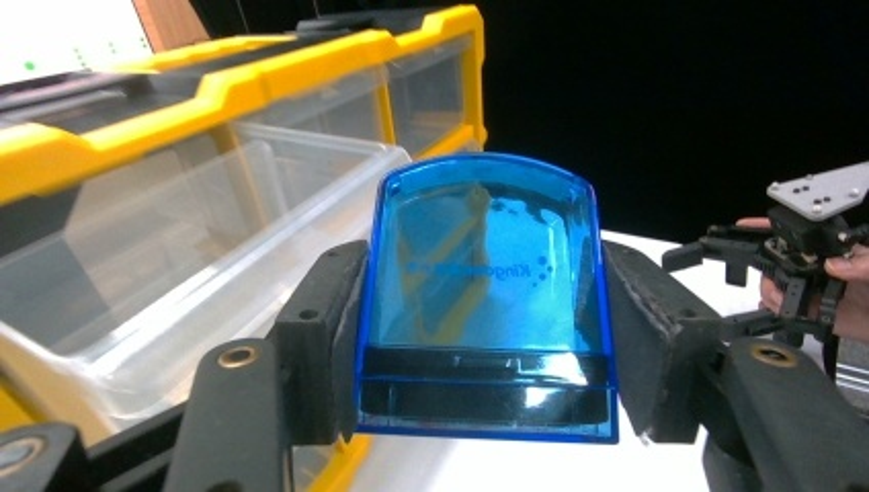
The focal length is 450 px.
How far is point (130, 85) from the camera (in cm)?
21.8
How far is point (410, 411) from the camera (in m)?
0.079
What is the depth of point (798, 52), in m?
0.635
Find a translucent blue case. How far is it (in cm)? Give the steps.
Location: (486, 363)
Endpoints: (363, 298), (605, 298)
Size in pixels = 605 - 363 = 242 px
Actual size: about 4.6 cm
Depth = focal length * actual size / size in pixels = 450 * 4.6 / 242 = 8.6 cm
